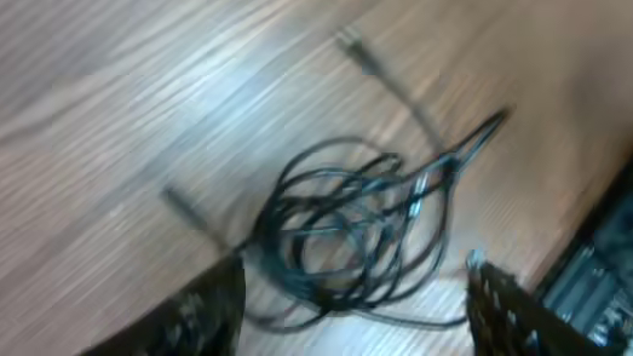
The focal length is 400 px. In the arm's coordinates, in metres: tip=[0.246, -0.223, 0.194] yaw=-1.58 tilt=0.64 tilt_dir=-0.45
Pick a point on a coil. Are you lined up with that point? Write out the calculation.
Coil: at (339, 237)
Going straight down, the gripper lands at: (278, 213)
Error right in the image: about 0.046 m
Error up in the image: about -0.020 m
Image right, in the arm's axes = (cos(yaw), sin(yaw)) = (cos(-1.58), sin(-1.58)) = (-0.009, -1.000)
Image up, in the arm's axes = (-sin(yaw), cos(yaw)) = (1.000, -0.009)
Move = error right * image right + error up * image up = 0.046 * (-0.009, -1.000) + (-0.020) * (1.000, -0.009) = (-0.020, -0.046) m
Goal = tip + move = (0.246, -0.223) + (-0.020, -0.046) = (0.226, -0.269) m
Distance to move = sqrt((-0.020)^2 + (-0.046)^2) = 0.050 m
Lined up (within 0.02 m)? 0.050 >= 0.02, so no
